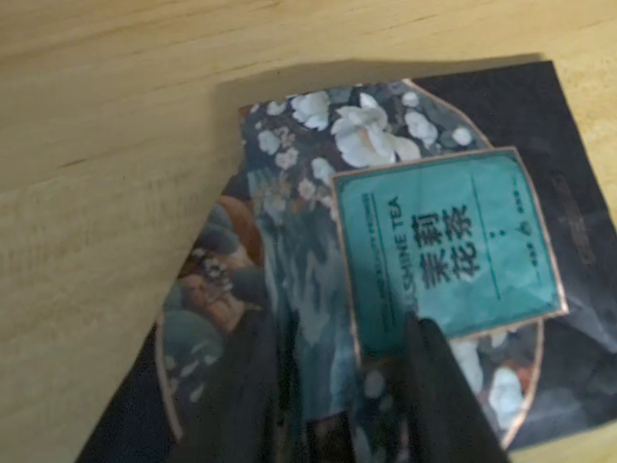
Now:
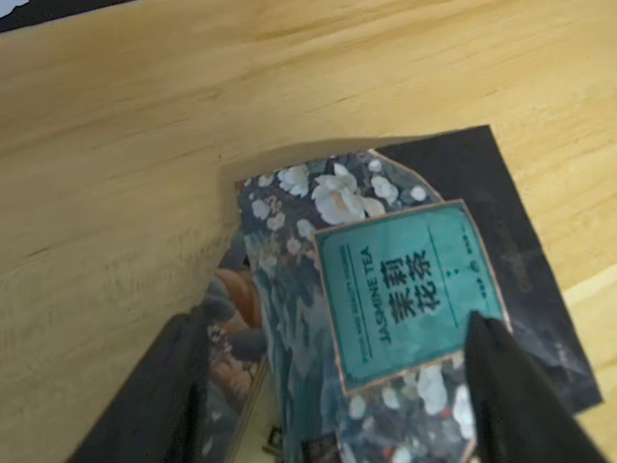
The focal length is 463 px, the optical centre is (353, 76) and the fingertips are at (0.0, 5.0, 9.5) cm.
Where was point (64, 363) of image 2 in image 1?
[102, 288]
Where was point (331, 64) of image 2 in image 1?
out of view
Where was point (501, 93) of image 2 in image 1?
[607, 24]
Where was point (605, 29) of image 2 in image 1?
out of view
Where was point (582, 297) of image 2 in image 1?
out of view
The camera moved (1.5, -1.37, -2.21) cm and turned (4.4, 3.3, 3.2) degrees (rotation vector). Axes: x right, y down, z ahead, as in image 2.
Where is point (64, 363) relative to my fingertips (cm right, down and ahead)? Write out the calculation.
In image 1: (102, 288)
Lens distortion: small
With the camera's turn undone = (102, 288) rotated by (-4.4, -3.3, -3.2) degrees = (69, 357)
Parallax in y = 357 - 363 = -6 px, too small to triangulate
Depth ≈ 11.8 cm
Right of the camera ≈ -7.4 cm
Down from the camera ≈ 6.9 cm
From the fingertips = (right, down, depth) - fingertips = (-7.4, 6.9, 11.8) - (0.0, 5.0, 9.5) = (-7.4, 1.9, 2.3) cm
Is that point where the fingertips would close? no
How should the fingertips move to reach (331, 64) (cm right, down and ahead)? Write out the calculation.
In image 1: out of view, so can't triangulate
Depth ≈ 16.5 cm
Right of the camera = (x - centre x) * depth / focal length = (331 - 353) * 16.5 / 463 = -0.8 cm
Down from the camera = (y - centre y) * depth / focal length = (64 - 76) * 16.5 / 463 = -0.4 cm
From the fingertips = (right, down, depth) - fingertips = (-0.8, -0.4, 16.5) - (0.0, 5.0, 9.5) = (-0.8, -5.4, 7.0) cm
Is that point where the fingertips would close? no
